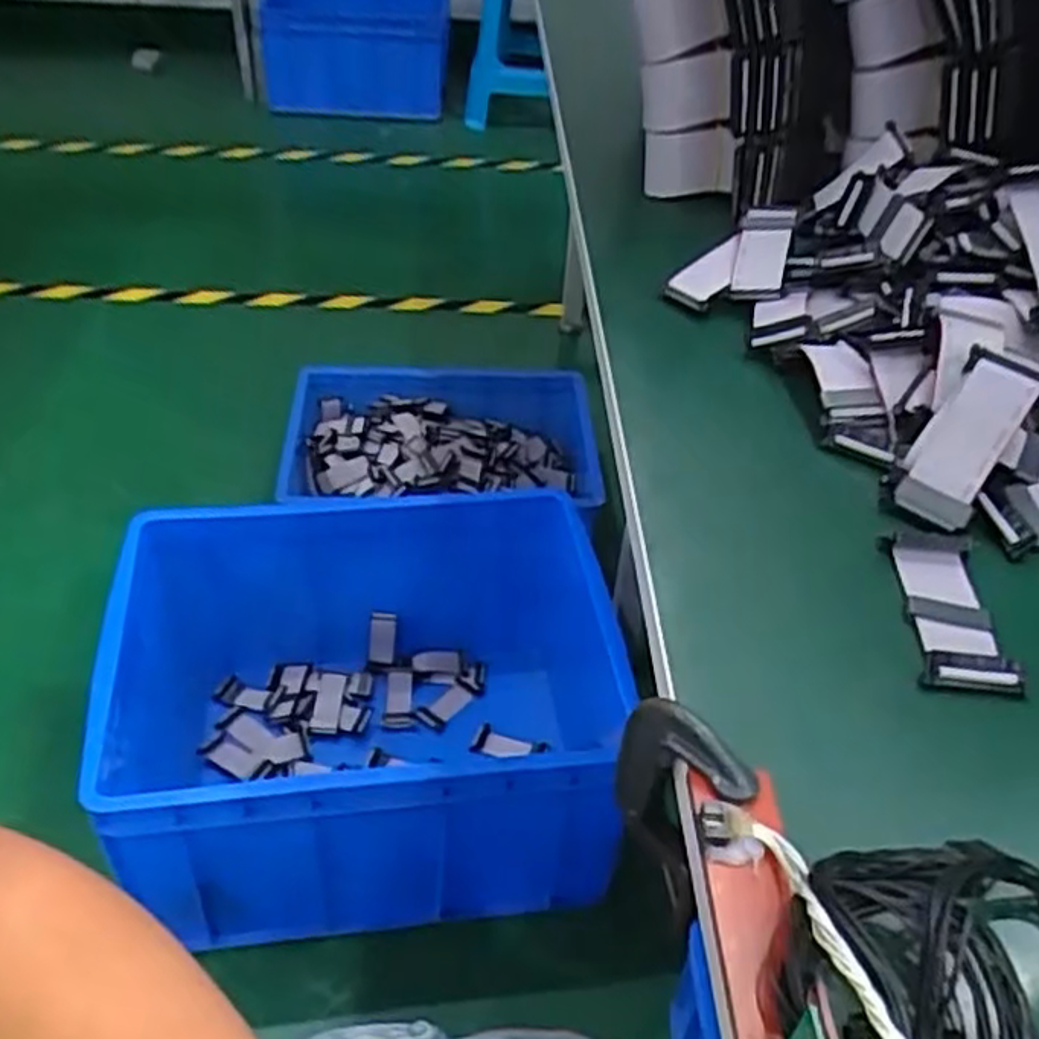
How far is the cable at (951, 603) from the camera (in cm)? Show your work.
Edges: (928, 532), (975, 692)
True size ≈ 7.7 cm
Apparent size = √((975 − 928)² + (692 − 532)²) = 167 px
Focal length ≈ 1000 px
Distance from the camera = focal length × true size ÷ apparent size = 1000 × 7.7 ÷ 167 = 46.1 cm
